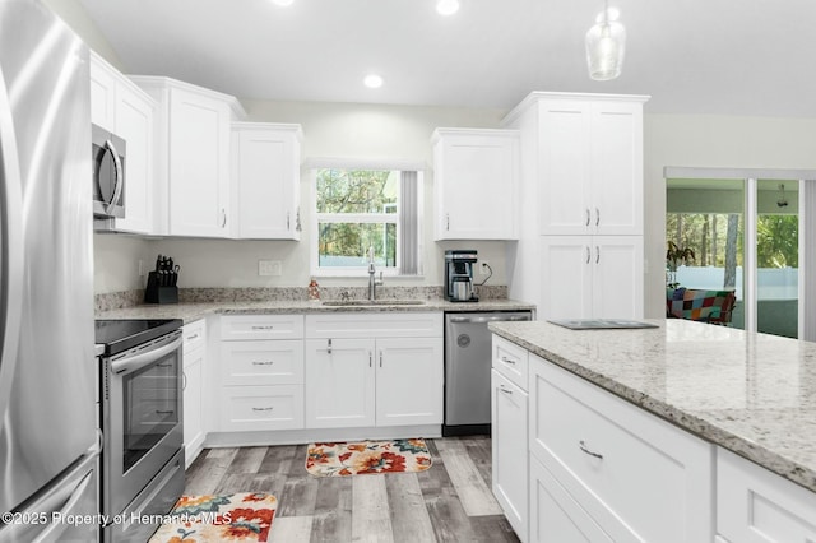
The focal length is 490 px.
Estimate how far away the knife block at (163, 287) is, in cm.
348.0
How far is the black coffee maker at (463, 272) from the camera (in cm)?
369.3
